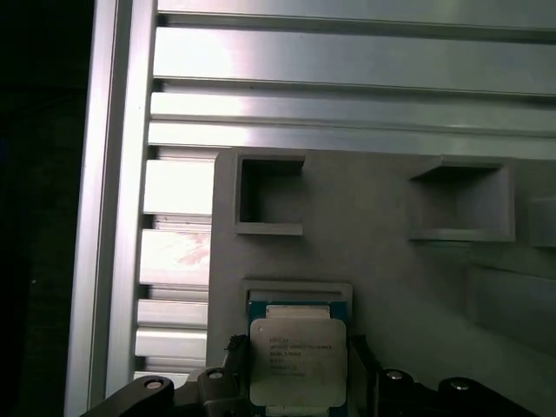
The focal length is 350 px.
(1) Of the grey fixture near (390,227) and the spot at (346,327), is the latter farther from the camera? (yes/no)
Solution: no
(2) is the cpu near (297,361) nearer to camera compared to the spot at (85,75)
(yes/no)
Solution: yes
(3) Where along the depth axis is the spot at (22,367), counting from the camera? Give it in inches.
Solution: 39.1 inches
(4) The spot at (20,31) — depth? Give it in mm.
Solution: 1030 millimeters
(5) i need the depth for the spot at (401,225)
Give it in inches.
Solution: 7.4 inches
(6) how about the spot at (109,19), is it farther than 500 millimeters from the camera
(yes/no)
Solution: no
